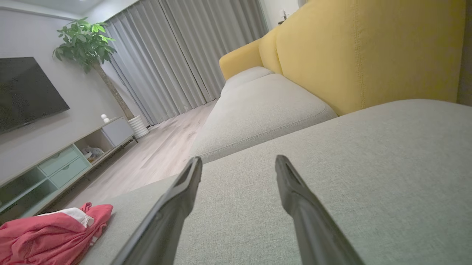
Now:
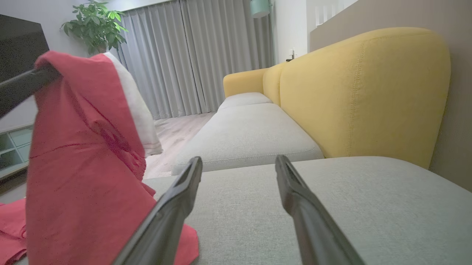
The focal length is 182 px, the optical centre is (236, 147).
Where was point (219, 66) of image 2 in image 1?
[212, 50]
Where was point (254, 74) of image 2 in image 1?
[249, 48]
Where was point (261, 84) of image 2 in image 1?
[259, 57]
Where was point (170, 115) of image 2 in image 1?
[177, 113]
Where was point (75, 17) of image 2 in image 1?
[62, 41]
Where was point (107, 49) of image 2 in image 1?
[101, 63]
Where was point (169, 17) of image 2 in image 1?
[150, 13]
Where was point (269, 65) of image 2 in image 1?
[262, 35]
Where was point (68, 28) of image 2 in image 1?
[59, 53]
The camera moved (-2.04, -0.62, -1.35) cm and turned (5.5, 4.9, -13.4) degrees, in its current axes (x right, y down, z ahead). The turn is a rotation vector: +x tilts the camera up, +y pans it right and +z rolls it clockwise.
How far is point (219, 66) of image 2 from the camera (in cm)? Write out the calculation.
Match in image 1: (212, 50)
Lens distortion: small
With the camera's turn undone = (212, 50) rotated by (-5.5, -4.9, 13.4) degrees = (218, 66)
Parallax in x = 218 - 219 = -1 px, too small to triangulate
Depth by eye ~ 351.0 cm
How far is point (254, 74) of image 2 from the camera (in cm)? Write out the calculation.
Match in image 1: (249, 48)
Lens distortion: small
With the camera's turn undone = (249, 48) rotated by (-5.5, -4.9, 13.4) degrees = (253, 74)
Parallax in x = 253 - 254 = -1 px, too small to triangulate
Depth by eye ~ 269.8 cm
